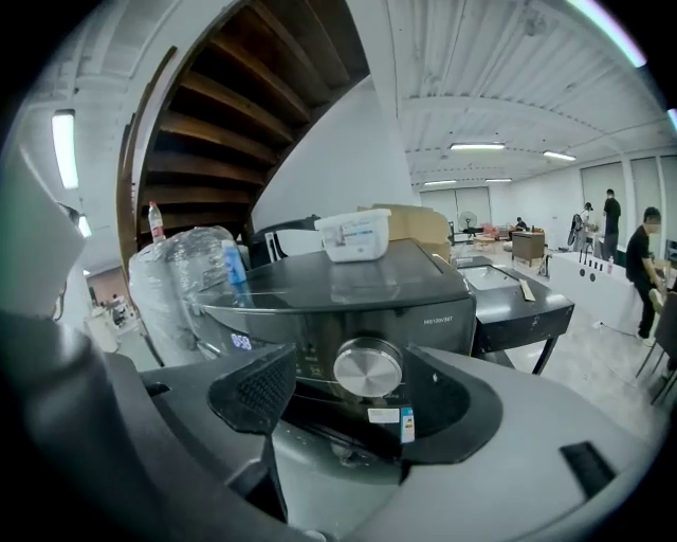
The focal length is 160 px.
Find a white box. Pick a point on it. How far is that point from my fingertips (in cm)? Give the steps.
Where the fingertips would meet: at (334, 344), depth ≈ 10.7 cm
White box: at (354, 232), depth ≈ 30.8 cm
Forward = object depth − fingertip depth = 30.8 − 10.7 = 20.1 cm
Right of the fingertips ≈ 2.7 cm
Down from the fingertips ≈ -12.6 cm
Total distance = √(forward² + right² + down²) = √(20.1² + 2.7² + (-12.6)²) = 23.9 cm
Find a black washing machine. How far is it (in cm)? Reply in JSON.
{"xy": [349, 290], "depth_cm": 14.4}
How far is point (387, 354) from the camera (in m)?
0.12
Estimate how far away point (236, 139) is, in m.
0.92
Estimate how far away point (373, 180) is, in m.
1.43
